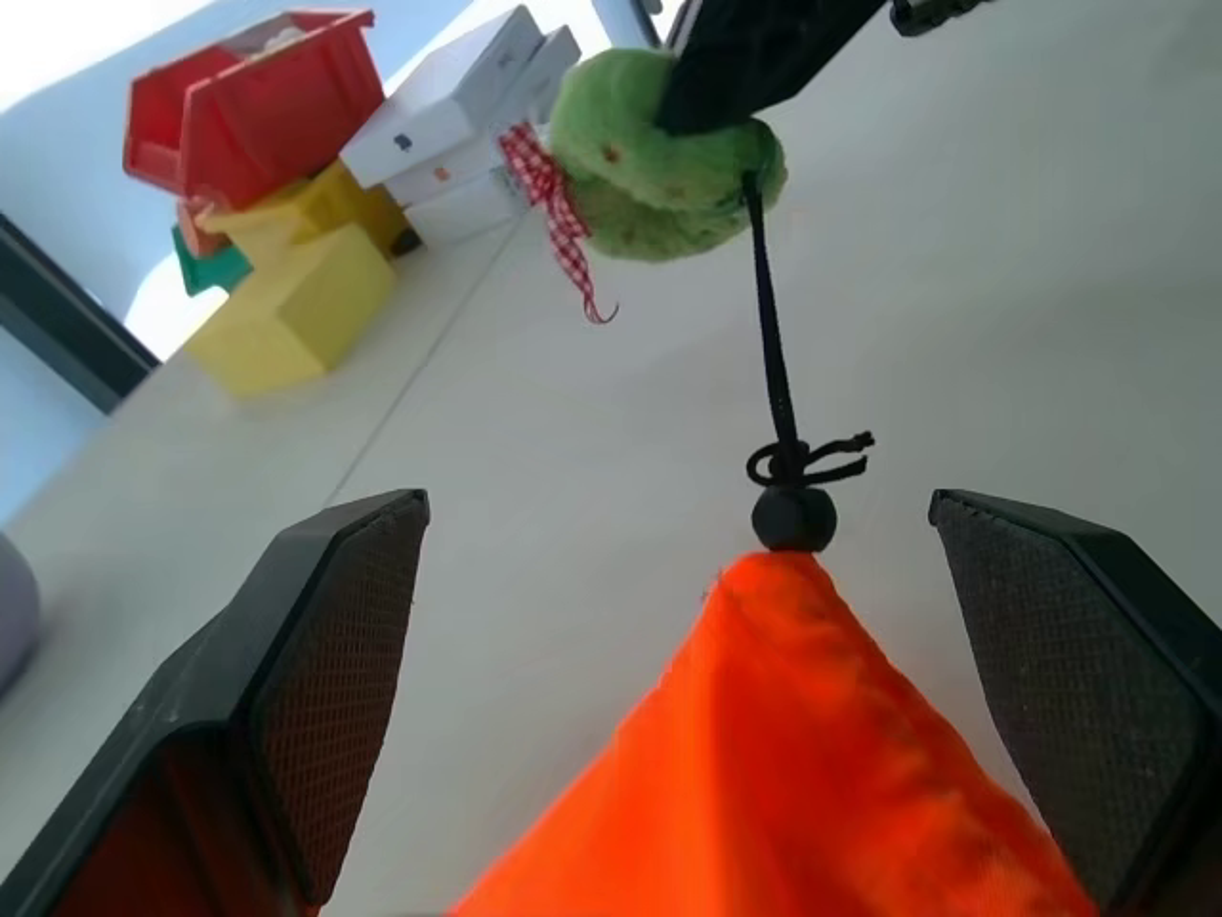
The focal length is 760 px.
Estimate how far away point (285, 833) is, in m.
0.062
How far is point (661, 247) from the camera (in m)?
0.172
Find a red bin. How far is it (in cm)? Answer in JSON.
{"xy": [231, 123], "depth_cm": 47.9}
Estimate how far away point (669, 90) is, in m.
0.149
